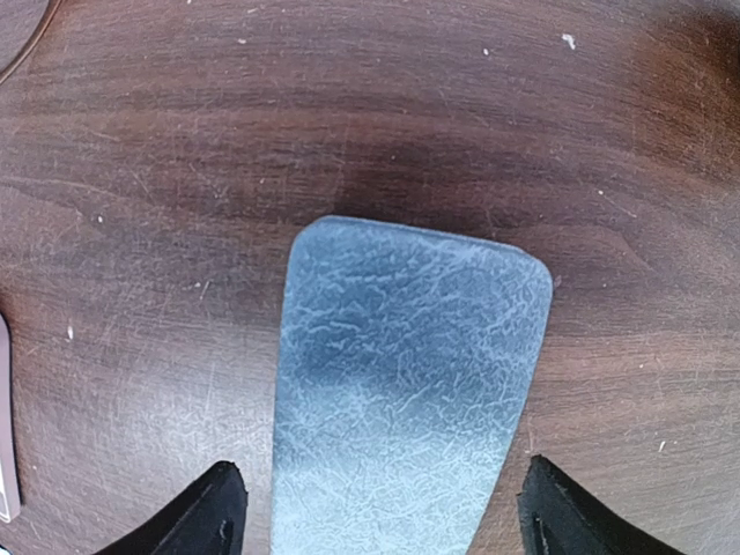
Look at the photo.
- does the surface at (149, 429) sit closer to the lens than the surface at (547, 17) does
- no
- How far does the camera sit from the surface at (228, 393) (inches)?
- 5.3 in or so.
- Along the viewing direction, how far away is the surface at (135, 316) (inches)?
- The camera is 5.1 in from the surface at (135, 316).
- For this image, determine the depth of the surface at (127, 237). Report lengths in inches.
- 4.9 in from the camera.
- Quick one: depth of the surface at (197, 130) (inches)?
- The surface at (197, 130) sits about 4.6 in away.
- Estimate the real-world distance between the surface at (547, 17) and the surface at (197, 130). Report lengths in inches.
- roughly 5.0 in
